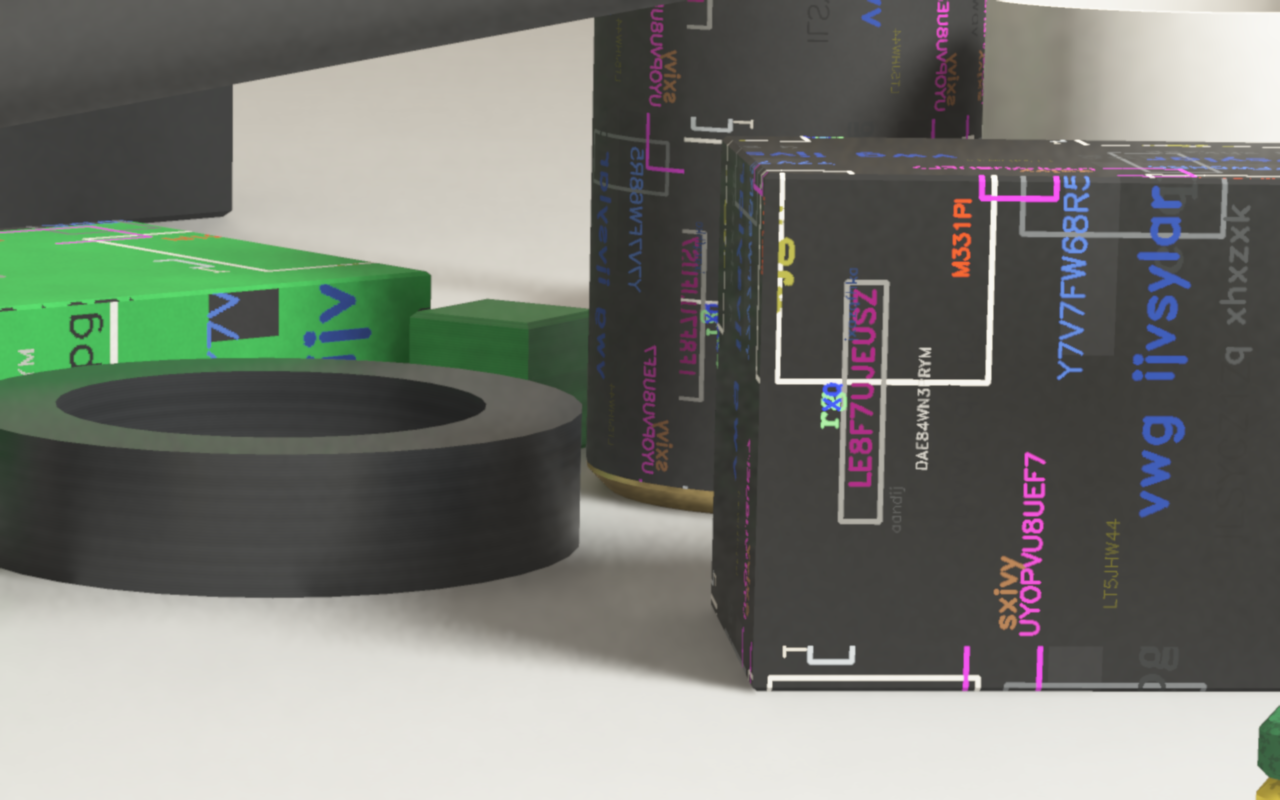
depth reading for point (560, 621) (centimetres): 67
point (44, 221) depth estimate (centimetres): 119
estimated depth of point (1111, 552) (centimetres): 62
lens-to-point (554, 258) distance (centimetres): 115
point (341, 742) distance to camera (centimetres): 58
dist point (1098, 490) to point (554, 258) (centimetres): 54
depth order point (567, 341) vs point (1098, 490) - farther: point (567, 341)
